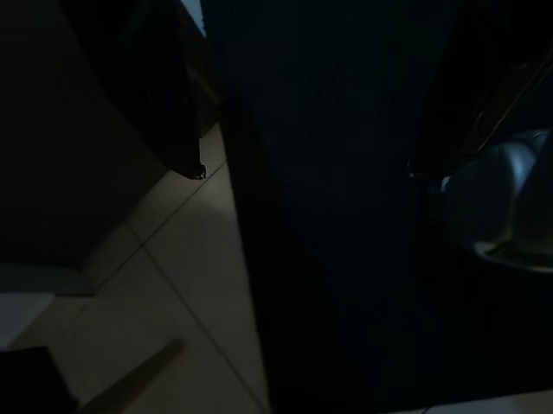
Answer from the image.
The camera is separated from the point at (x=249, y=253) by 67.4 cm.
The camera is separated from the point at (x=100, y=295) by 76.6 cm.
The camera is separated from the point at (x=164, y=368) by 58.3 cm.
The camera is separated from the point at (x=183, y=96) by 8.5 cm.
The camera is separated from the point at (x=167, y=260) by 73.3 cm.
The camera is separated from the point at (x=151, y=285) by 72.9 cm.
